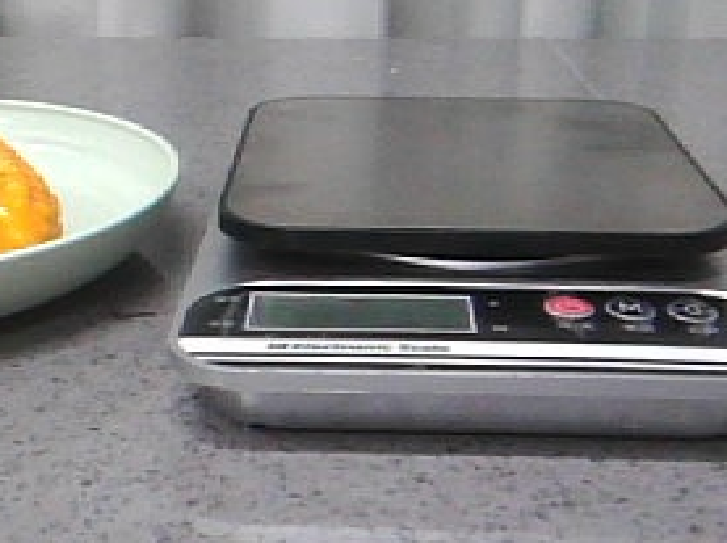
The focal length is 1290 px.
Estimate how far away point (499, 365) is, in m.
0.288
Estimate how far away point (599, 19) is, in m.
0.799
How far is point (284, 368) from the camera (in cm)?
29.3
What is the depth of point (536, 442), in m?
0.290
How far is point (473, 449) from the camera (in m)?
0.292
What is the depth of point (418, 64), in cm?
84.7
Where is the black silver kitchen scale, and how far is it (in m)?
(460, 261), 0.324 m
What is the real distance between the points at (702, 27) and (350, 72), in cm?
23.2
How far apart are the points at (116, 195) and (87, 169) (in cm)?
2.3
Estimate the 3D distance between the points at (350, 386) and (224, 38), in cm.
60.6
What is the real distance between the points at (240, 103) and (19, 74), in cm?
14.5
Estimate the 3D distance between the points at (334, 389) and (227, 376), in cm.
2.4
